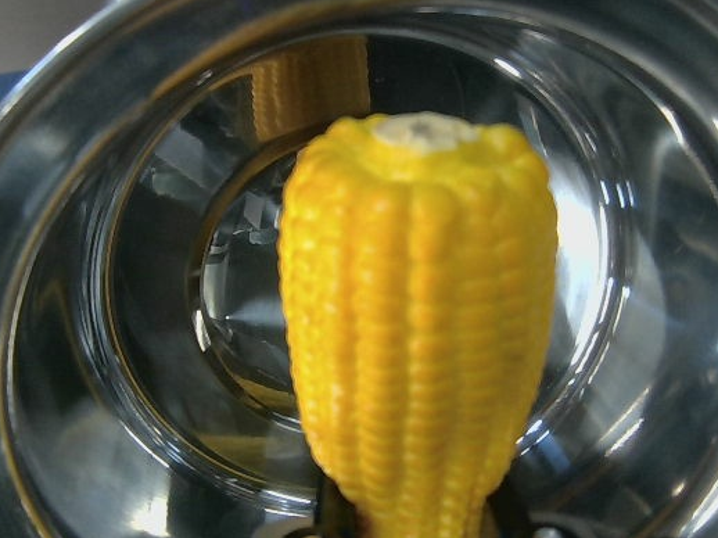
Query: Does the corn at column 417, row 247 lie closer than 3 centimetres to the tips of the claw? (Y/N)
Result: N
